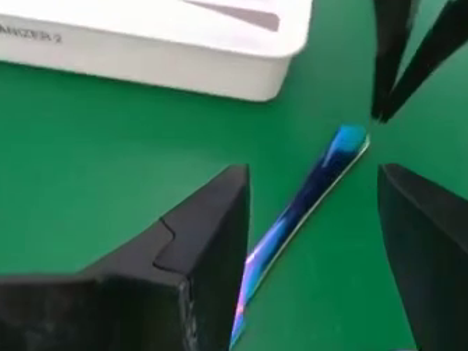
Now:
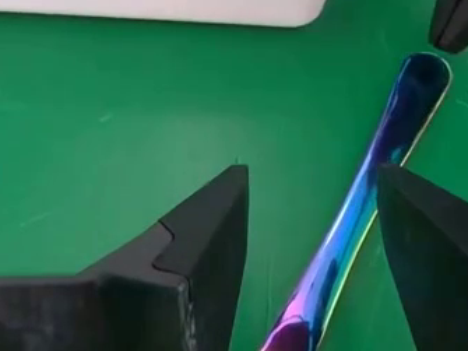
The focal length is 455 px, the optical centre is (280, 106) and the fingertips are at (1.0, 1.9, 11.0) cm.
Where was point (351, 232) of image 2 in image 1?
[278, 244]
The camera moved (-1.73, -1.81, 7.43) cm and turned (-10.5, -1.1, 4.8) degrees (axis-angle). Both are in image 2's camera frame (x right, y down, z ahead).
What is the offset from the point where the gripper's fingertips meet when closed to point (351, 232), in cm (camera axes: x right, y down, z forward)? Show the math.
In image 1: (278, 244)
Lens distortion: small
Without the rotation = (278, 244) rotated by (10.5, 1.1, -4.8) degrees = (294, 156)
Disparity in y = 156 - 232 = -76 px
Pixels from centre = 156 - 106 = 50 px
Depth = (focal length × move down - pixels from centre × move ahead) / disparity = (455 × (-1.81) - 50 × 7.43) / (-76) = (-823.55 - 371.5) / (-76) = -1195.05 / (-76) = 15.7 cm
Right of the camera = (x - centre x) × depth / focal length = (351 - 280) × 15.7 / 455 = 2.4 cm
Down from the camera = (y - centre y) × depth / focal length = (232 - 106) × 15.7 / 455 = 4.3 cm
From the fingertips = (right, down, depth) - fingertips = (2.4, 4.3, 15.7) - (1.0, 1.9, 11.0) = (1.4, 2.4, 4.7) cm
Between the fingers? no
